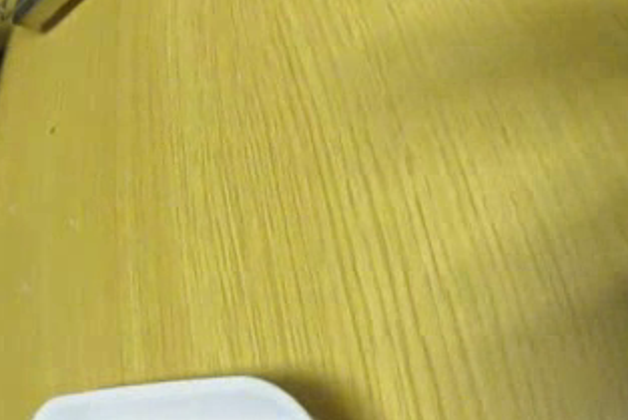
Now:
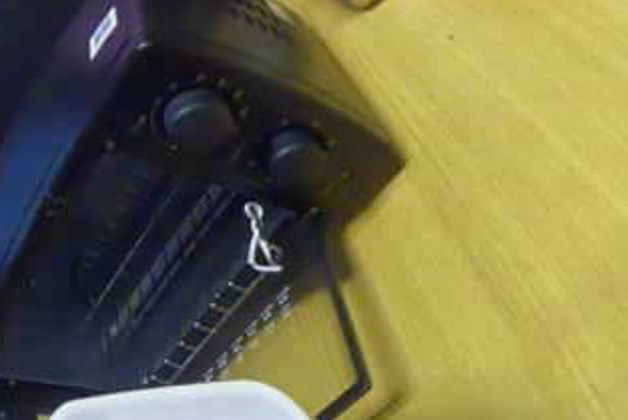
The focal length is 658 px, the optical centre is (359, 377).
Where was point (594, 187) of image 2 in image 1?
out of view
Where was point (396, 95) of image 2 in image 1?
out of view
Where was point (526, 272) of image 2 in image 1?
out of view
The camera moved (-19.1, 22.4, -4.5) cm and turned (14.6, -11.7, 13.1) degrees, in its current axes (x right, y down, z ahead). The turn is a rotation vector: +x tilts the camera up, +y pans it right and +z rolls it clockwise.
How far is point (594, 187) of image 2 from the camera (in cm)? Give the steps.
Same point in image 1: out of view, so can't triangulate
Depth ≈ 31.0 cm
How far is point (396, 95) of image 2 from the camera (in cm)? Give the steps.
Same point in image 1: out of view, so can't triangulate
Depth ≈ 42.2 cm
